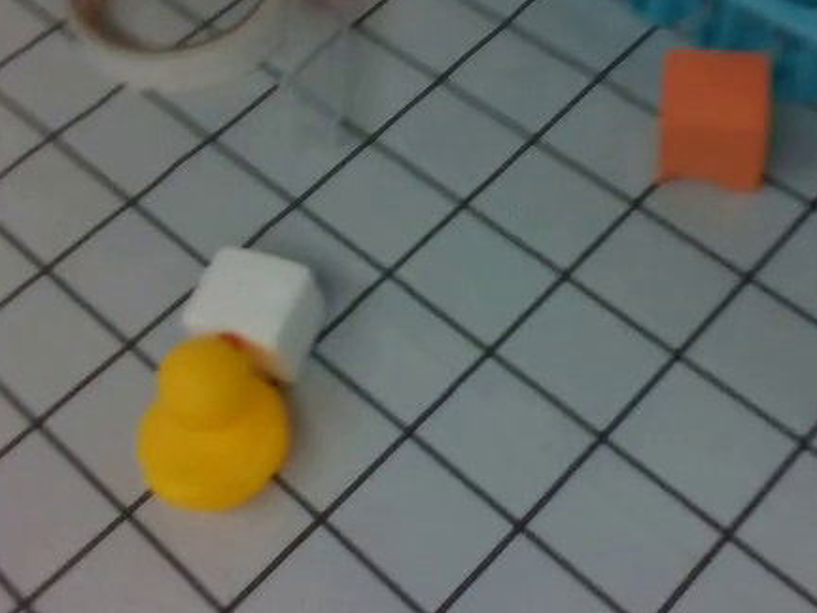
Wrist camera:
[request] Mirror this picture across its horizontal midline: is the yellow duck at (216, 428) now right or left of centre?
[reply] Left.
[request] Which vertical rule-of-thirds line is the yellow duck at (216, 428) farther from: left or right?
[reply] Right.
